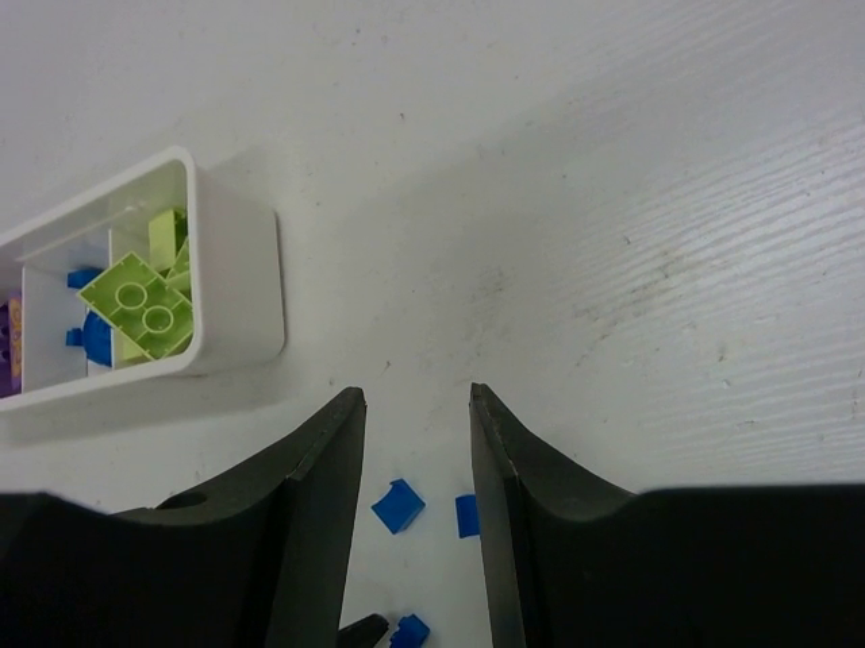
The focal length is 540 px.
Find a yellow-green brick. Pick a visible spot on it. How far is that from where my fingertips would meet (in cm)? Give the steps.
Where the fingertips would meet: pixel (416, 397), depth ≈ 14.9 cm
Yellow-green brick: pixel (142, 308), depth ≈ 24.8 cm
Ahead = object depth - fingertip depth = 24.8 - 14.9 = 9.9 cm
Right of the fingertips ≈ -13.1 cm
Down from the fingertips ≈ -2.8 cm
Total distance = √(ahead² + right² + down²) = √(9.9² + (-13.1)² + (-2.8)²) = 16.7 cm
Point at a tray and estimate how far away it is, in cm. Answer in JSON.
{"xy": [237, 277], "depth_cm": 23.8}
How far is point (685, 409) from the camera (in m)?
0.184
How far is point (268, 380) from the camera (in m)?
0.274
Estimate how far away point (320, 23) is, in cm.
28.1
